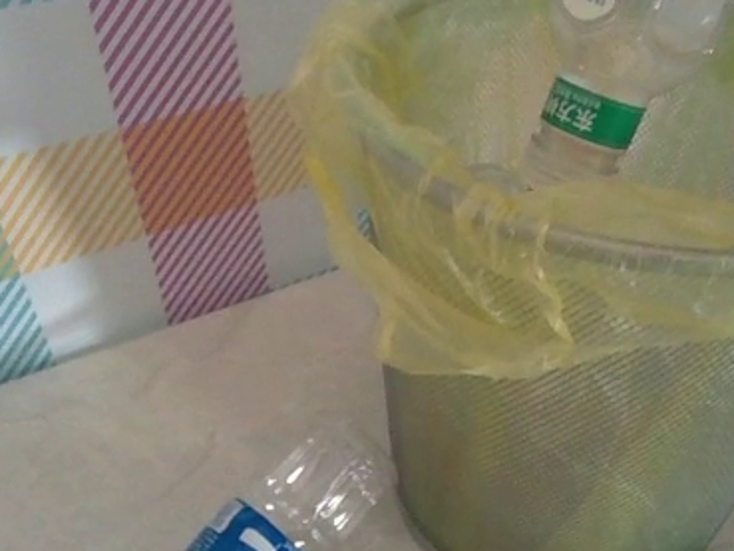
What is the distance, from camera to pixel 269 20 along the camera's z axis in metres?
0.545

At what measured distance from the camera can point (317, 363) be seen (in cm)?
59.2

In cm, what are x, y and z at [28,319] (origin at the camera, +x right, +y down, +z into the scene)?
(-23.9, 3.2, 57.4)

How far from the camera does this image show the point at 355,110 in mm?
296

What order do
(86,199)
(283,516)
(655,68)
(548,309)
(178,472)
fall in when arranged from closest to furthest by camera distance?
(548,309) < (655,68) < (283,516) < (178,472) < (86,199)

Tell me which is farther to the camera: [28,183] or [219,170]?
[219,170]

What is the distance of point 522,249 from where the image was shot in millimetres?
248

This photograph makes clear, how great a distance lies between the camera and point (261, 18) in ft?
1.776

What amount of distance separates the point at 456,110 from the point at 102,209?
263 millimetres

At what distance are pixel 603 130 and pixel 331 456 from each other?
0.749 ft

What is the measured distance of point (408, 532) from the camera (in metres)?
0.477

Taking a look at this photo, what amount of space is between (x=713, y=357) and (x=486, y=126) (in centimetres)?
23.0

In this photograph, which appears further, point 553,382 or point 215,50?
point 215,50

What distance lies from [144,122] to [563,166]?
0.316 m

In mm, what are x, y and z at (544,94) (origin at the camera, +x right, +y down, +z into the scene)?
(106, -108, 465)

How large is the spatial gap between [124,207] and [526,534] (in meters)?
0.357

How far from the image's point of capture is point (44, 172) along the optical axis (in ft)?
1.722

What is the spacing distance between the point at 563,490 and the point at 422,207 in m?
0.160

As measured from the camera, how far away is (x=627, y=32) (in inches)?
11.62

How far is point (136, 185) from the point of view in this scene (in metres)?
0.561

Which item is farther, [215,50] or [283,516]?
[215,50]

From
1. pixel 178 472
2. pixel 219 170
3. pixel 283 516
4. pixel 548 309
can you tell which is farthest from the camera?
pixel 219 170

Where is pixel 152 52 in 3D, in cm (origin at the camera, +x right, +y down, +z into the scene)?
(-13.6, -14.2, 51.7)
